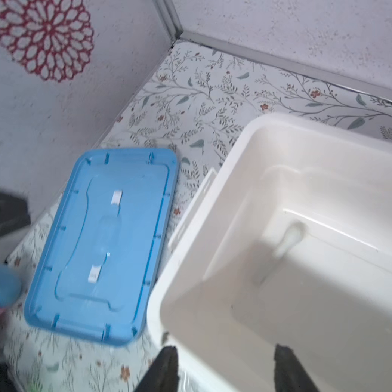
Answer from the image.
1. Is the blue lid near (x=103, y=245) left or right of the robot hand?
Left
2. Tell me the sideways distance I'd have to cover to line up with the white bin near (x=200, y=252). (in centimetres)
Left: 2.3cm
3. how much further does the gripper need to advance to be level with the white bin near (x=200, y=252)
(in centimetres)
About 14.7cm
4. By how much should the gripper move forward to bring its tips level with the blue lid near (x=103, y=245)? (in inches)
About 13.1in
